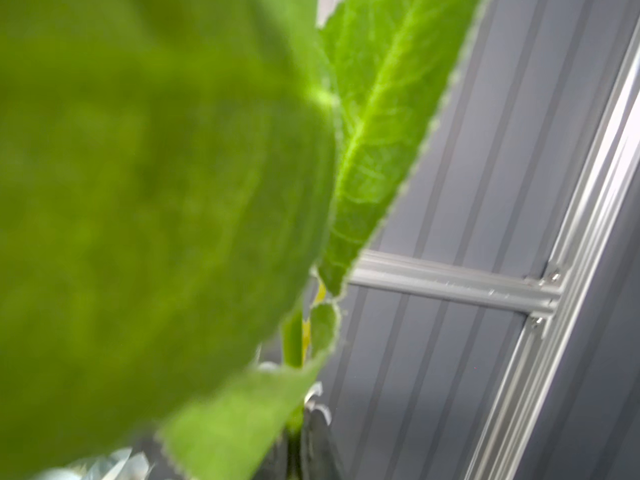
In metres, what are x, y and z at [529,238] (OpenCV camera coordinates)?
(0.248, -0.002, 0.422)

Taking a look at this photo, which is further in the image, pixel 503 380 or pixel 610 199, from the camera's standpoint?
pixel 503 380

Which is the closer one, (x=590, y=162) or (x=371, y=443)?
(x=590, y=162)

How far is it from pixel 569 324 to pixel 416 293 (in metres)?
0.182

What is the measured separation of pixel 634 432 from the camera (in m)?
0.370

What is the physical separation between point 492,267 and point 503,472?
291 millimetres

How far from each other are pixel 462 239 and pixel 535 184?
0.096 m

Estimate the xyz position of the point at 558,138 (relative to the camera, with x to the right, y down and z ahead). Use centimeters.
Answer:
(25.7, -10.3, 38.2)

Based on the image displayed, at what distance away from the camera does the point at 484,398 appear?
1.662 ft

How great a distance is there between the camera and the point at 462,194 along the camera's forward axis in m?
0.391

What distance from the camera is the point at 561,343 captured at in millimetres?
441

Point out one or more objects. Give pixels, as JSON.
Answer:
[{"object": "blurred green leaf", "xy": [65, 173]}]

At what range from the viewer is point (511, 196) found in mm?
399

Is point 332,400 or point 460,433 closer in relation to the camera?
point 332,400

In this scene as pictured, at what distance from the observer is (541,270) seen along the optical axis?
1.446 feet

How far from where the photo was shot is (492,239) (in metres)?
0.415

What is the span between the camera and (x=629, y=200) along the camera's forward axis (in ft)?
1.275

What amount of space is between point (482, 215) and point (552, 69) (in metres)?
0.151
